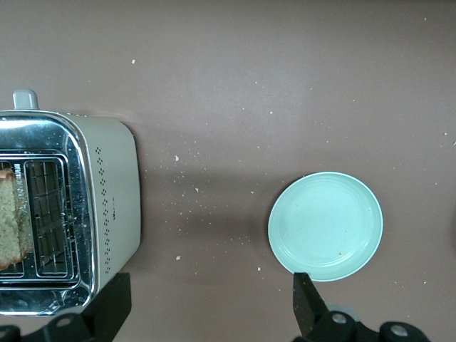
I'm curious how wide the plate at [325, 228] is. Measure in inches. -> Best guess: 7.9 in.
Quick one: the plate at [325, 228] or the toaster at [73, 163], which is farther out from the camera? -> The plate is the more distant one.
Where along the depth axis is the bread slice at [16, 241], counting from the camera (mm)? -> 314 mm from the camera.
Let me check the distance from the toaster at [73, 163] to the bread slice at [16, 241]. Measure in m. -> ~0.115 m
